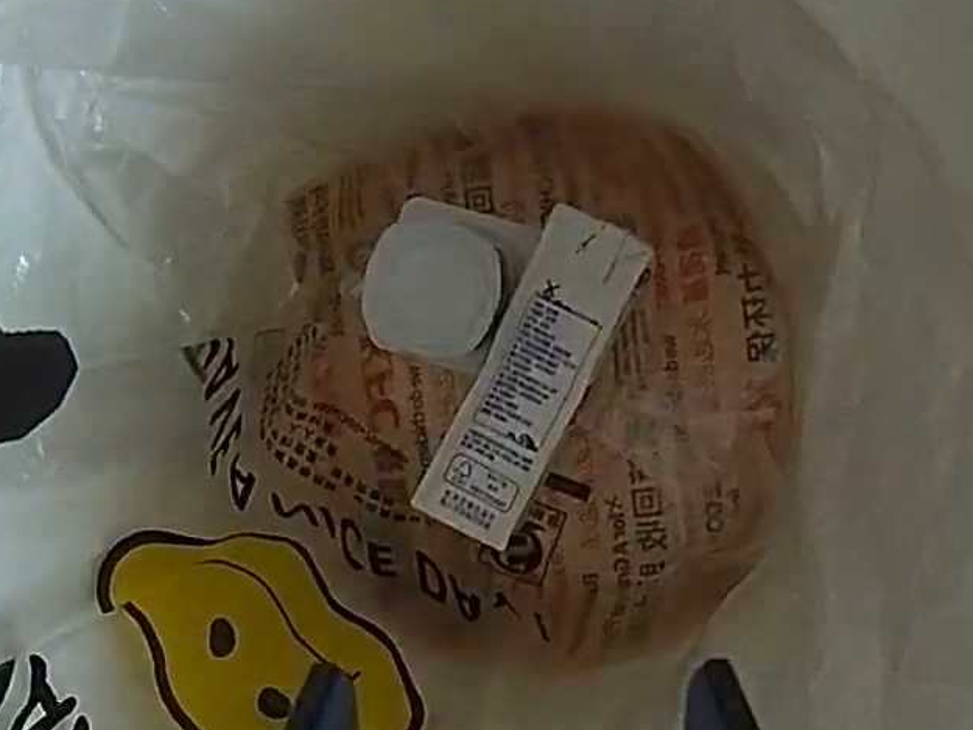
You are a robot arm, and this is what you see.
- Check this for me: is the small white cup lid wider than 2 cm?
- yep
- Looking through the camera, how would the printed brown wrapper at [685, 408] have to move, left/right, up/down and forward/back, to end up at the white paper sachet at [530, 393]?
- 5.9 cm to the left, then 0.3 cm up, then 3.3 cm back
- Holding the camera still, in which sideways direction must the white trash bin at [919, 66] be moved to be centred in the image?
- left
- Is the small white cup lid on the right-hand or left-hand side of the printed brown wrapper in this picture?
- left
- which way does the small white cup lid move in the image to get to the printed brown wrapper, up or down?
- down
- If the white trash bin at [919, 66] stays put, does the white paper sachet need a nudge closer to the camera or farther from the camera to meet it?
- closer
